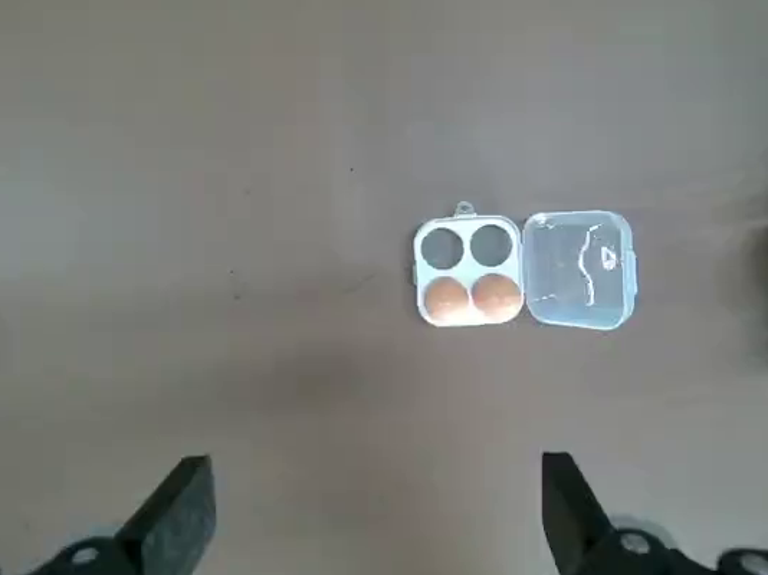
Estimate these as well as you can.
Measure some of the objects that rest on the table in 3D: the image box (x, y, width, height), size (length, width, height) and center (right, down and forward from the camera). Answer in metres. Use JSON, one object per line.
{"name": "clear plastic egg box", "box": [413, 203, 224, 128], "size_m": [0.182, 0.111, 0.103], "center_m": [0.120, -0.017, 0.507]}

